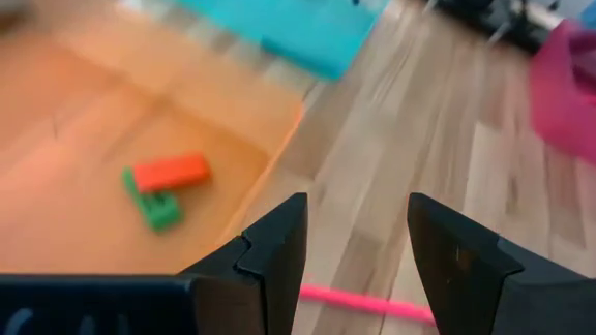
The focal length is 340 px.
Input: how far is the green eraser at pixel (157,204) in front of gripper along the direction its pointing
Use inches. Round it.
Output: Still 4 inches.
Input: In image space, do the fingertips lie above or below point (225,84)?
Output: The fingertips appear below point (225,84) in the camera image.
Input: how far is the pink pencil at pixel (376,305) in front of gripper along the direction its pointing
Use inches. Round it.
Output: Still 3 inches.
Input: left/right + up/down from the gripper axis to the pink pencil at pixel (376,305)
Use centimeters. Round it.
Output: The sideways and vertical offset from the gripper's axis to the pink pencil at pixel (376,305) is 2 centimeters to the right and 12 centimeters down.
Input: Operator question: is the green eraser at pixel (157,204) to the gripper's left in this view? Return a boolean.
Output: True
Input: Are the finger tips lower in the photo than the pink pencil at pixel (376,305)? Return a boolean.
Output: False.
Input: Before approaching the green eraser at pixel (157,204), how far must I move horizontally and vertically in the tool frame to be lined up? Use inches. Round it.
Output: The gripper should go 5 inches to the left and 2 inches down.
